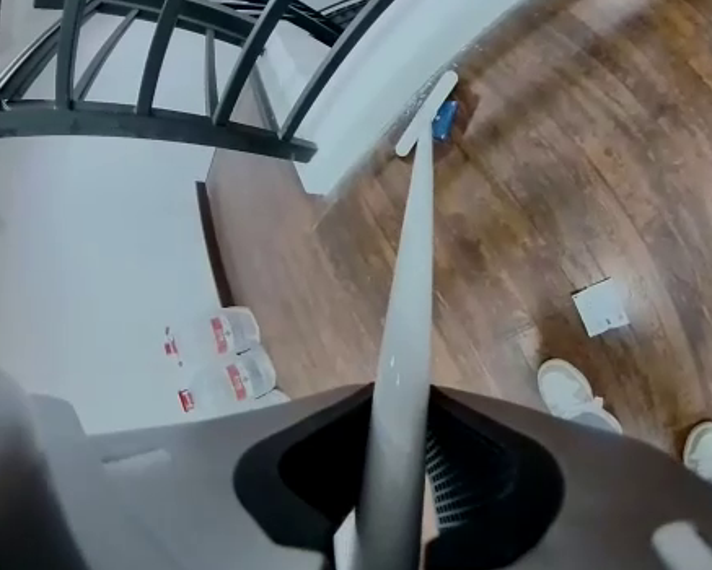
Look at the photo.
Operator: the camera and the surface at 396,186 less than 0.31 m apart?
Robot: no
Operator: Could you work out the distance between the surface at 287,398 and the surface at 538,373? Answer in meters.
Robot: 1.278
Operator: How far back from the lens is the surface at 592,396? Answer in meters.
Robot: 0.353
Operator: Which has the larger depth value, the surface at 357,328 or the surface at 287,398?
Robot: surface at 287,398
